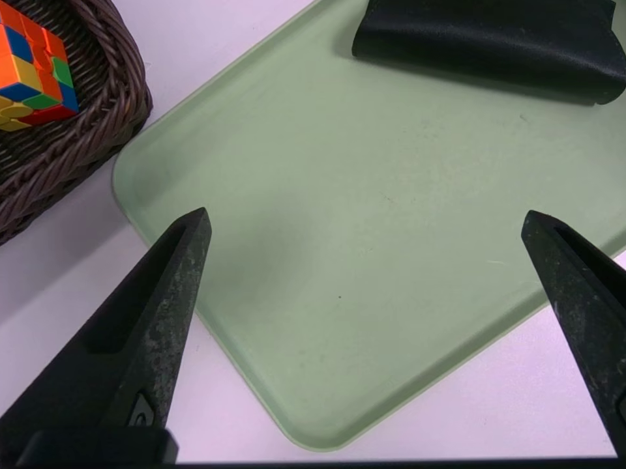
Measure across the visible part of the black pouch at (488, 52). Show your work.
Physical size ~ 17.2 cm
Edges: (352, 52), (624, 52)
Size in the image = 624 - 352 = 272 px
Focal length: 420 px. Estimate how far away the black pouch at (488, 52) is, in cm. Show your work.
Distance from the camera = focal length * physical size / size in the image = 420 * 17.2 / 272 = 26.6 cm
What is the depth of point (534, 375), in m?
0.30
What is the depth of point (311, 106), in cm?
30.9
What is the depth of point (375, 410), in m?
0.31
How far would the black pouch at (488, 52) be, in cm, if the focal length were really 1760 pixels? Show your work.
Distance from the camera = focal length * physical size / size in the image = 1760 * 17.2 / 272 = 111.3 cm
